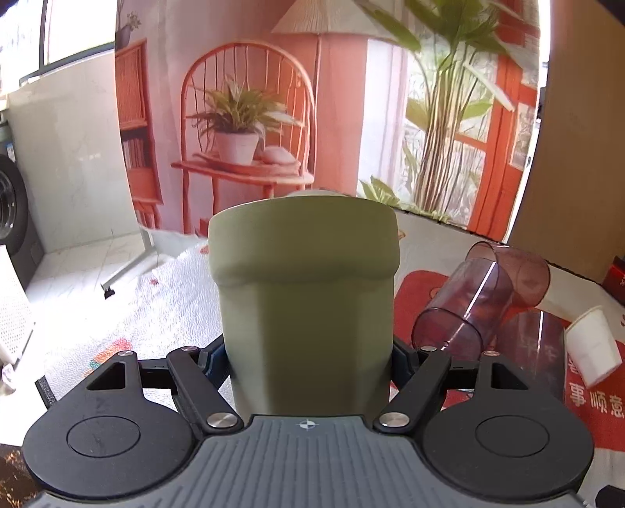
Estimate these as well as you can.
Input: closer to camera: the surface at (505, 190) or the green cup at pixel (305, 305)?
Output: The green cup at pixel (305, 305) is nearer.
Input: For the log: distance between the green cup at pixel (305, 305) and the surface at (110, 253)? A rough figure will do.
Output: Around 60 in.
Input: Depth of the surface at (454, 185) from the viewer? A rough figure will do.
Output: Around 23 in.
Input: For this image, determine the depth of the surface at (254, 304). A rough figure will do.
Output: Maybe 4 in.
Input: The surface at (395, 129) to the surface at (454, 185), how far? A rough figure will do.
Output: I get 7 in.
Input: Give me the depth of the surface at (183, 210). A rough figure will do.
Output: I'd say 36 in.
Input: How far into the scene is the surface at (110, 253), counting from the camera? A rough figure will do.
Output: The camera is 49 in from the surface at (110, 253).
